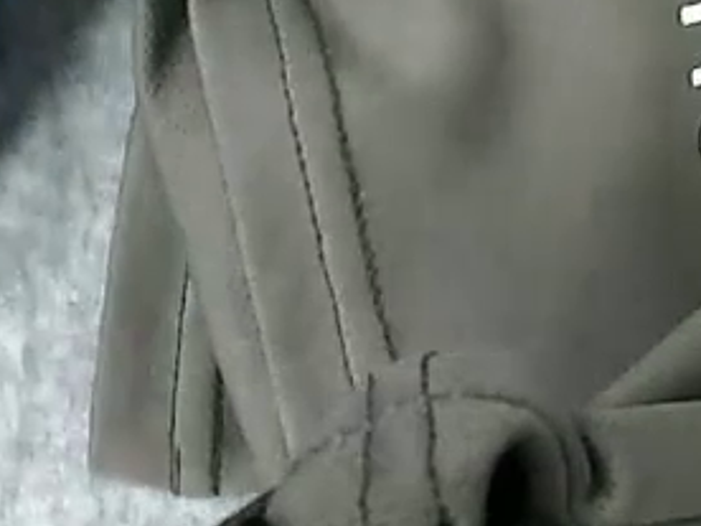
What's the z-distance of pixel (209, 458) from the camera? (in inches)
approximately 7.1 inches

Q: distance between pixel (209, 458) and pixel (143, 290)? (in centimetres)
approximately 2.8 centimetres

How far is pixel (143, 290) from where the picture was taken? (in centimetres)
approximately 18.1 centimetres

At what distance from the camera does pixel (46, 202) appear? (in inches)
approximately 7.6 inches

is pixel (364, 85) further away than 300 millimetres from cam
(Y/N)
N

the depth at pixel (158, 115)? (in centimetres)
approximately 17.1 centimetres

